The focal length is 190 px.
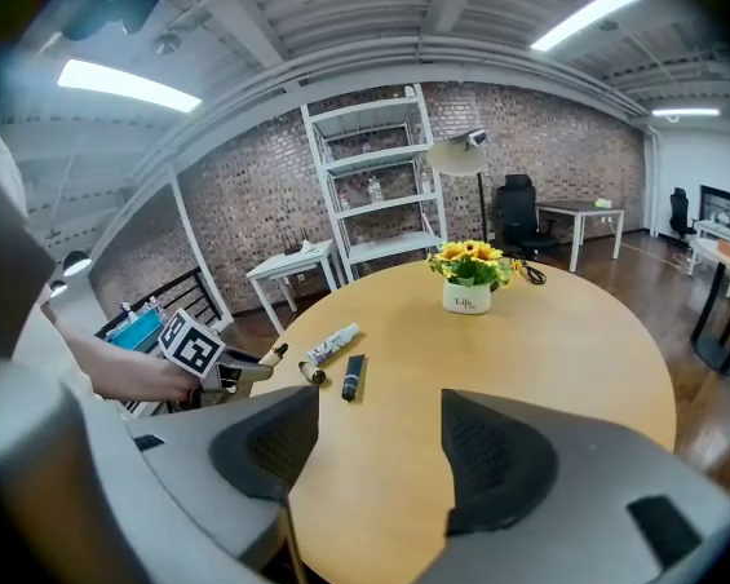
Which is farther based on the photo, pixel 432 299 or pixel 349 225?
pixel 349 225

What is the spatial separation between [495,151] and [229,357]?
3.05m

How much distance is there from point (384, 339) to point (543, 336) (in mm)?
359

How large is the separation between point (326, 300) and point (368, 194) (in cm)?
183.2

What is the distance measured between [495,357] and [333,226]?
161.7 cm

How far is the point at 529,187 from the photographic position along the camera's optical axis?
5.389 feet

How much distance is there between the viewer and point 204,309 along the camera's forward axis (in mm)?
2573

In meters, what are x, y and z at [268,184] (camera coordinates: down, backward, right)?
(-1.332, -2.111, -1.214)

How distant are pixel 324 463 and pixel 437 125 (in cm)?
282.9

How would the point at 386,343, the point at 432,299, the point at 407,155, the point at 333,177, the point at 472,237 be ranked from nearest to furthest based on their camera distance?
1. the point at 386,343
2. the point at 432,299
3. the point at 407,155
4. the point at 333,177
5. the point at 472,237

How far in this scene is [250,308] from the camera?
287.0 centimetres

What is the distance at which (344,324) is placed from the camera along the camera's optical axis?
56.4 centimetres

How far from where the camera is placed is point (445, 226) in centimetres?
166.2

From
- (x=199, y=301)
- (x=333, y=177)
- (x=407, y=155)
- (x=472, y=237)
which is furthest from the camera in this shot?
(x=199, y=301)

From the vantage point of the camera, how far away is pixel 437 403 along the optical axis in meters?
0.28

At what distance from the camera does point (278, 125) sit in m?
1.80

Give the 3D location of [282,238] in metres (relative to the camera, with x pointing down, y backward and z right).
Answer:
(-0.697, -2.404, -1.083)

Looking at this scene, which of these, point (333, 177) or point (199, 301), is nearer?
point (333, 177)

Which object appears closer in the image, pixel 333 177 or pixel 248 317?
pixel 333 177

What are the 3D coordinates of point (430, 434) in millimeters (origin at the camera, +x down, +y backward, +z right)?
(209, -236, 93)

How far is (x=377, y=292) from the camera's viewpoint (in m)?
0.70

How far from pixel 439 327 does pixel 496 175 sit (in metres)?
2.64

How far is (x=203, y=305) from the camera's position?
8.458 ft
